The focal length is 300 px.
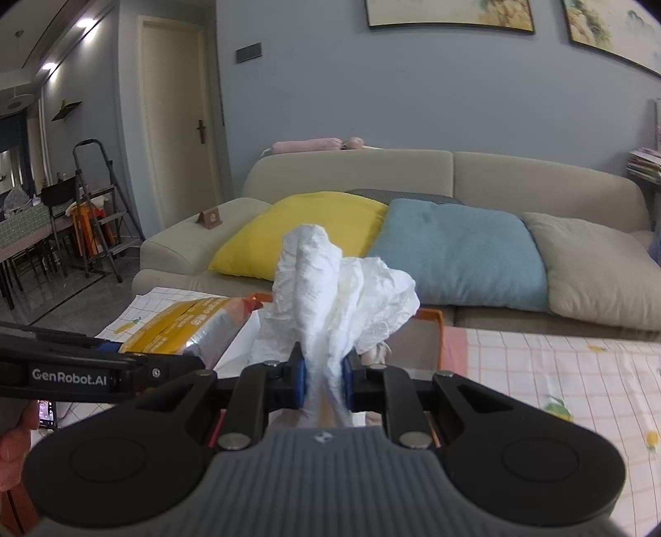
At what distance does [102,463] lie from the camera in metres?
0.041

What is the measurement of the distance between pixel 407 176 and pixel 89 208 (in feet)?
7.852

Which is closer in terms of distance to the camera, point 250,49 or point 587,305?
point 587,305

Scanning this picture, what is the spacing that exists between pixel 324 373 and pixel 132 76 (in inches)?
106.41

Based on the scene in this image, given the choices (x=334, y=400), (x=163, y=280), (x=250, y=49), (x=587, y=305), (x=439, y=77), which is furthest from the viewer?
(x=250, y=49)

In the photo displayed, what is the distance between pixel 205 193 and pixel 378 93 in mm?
2197

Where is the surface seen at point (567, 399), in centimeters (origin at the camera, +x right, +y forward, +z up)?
(36.8, 33.8, -18.4)

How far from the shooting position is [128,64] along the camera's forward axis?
1586 millimetres

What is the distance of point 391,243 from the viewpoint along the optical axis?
2.197 feet

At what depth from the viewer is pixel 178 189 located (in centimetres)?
250.4

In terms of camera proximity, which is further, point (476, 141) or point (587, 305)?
point (476, 141)

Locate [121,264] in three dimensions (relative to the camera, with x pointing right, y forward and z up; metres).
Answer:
(-1.681, 2.145, 0.117)

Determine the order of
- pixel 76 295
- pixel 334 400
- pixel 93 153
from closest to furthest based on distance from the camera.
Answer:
pixel 334 400 → pixel 76 295 → pixel 93 153

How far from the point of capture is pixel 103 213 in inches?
82.82

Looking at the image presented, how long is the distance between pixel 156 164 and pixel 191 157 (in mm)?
479

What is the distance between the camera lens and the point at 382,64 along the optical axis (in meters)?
1.157

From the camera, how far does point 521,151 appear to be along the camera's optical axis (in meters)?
1.095

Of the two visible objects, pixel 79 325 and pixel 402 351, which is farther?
pixel 79 325

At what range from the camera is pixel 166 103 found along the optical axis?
2.108m

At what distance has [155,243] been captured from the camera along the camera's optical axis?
37.86 inches

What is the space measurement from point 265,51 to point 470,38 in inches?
40.75

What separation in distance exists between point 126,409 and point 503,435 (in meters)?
0.088

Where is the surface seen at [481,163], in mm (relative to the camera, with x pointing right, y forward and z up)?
(621, 1073, 461)
